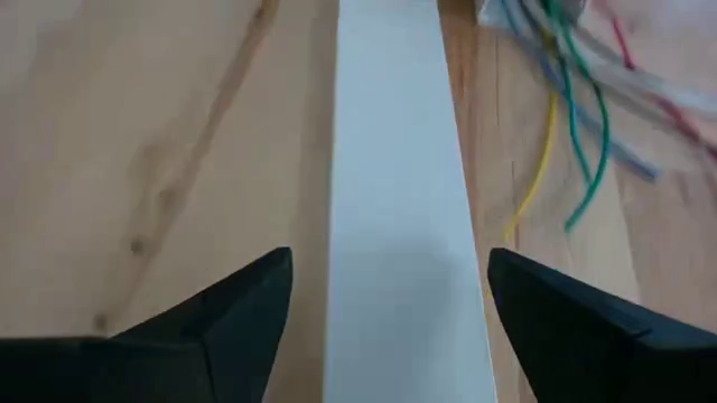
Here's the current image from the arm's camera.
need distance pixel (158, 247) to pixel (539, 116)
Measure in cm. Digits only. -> 16.7
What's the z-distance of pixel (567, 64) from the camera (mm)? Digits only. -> 181
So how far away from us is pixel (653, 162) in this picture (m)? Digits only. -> 0.154
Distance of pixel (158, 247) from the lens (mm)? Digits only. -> 129
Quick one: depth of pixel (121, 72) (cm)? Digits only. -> 16.8
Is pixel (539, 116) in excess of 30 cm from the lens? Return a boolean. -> False
